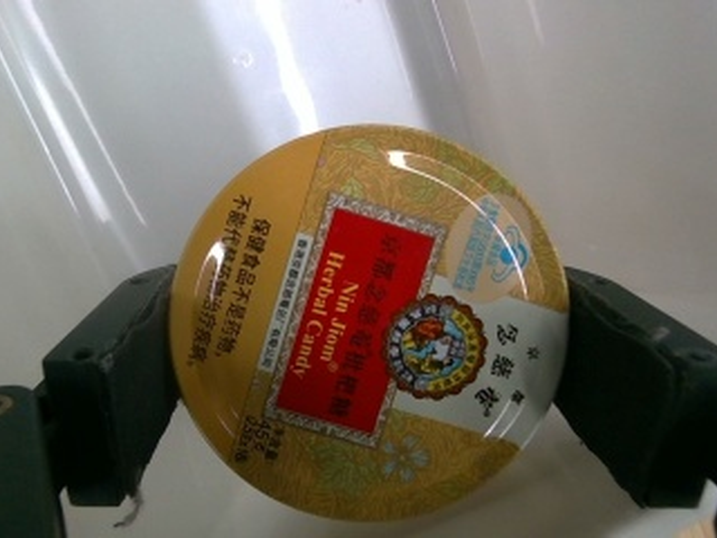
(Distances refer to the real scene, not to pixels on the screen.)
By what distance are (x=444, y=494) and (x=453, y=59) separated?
0.523 feet

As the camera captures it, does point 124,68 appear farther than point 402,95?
No

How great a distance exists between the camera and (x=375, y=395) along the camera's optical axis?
8.5cm

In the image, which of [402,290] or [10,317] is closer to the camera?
[402,290]

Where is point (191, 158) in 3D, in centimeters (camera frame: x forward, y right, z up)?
(17.0, -6.0, 4.0)

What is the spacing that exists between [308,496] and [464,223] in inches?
2.19

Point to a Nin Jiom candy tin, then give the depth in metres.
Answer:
[368, 321], 0.083 metres

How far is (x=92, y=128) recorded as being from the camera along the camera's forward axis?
16.0cm

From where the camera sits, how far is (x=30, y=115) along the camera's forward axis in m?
0.154

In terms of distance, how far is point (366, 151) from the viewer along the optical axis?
0.080m

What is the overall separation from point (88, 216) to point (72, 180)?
13 millimetres

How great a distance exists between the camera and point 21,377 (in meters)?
0.166

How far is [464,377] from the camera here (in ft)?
0.282

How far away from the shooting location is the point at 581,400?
88 millimetres

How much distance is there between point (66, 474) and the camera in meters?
0.067

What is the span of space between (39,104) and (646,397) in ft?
0.607

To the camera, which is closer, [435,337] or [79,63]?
[435,337]

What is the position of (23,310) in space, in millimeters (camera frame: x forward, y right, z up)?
(162, -118, -15)
